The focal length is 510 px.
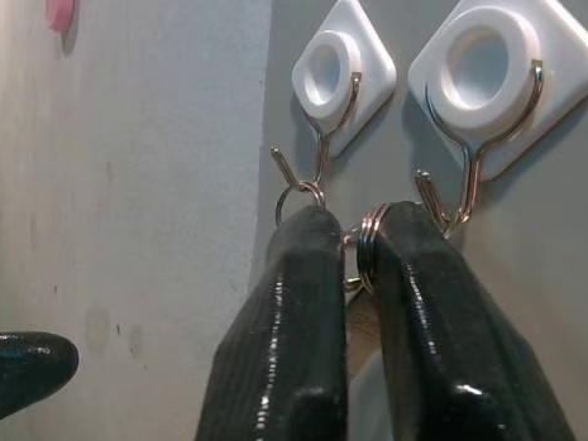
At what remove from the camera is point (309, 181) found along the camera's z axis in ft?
0.617

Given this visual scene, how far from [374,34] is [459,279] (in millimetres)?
106

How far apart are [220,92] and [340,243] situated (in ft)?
0.645

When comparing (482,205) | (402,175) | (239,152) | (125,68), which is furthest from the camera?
(125,68)

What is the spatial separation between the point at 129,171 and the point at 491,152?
32.9 cm

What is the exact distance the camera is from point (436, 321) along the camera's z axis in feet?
0.211

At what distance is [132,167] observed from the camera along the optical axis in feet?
1.290

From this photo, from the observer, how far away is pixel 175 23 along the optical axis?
314mm

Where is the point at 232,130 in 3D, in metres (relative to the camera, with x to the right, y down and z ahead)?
(-0.030, -0.044, 0.252)

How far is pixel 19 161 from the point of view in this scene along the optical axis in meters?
0.824

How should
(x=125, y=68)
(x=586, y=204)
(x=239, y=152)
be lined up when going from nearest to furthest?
1. (x=586, y=204)
2. (x=239, y=152)
3. (x=125, y=68)

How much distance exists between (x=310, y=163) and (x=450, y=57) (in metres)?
0.076

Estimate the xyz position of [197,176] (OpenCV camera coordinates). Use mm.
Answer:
(-53, -25, 289)

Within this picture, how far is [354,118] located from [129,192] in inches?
10.99

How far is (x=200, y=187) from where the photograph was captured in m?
0.285

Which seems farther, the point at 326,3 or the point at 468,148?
the point at 326,3

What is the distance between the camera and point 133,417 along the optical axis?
390 mm

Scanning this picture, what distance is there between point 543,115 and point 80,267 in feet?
1.700

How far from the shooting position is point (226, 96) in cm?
25.7

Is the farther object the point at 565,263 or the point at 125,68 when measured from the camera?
the point at 125,68

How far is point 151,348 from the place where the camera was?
0.357 meters

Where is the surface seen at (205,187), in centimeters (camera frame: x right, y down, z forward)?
(-4.7, -1.8, 28.0)

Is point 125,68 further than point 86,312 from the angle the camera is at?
No
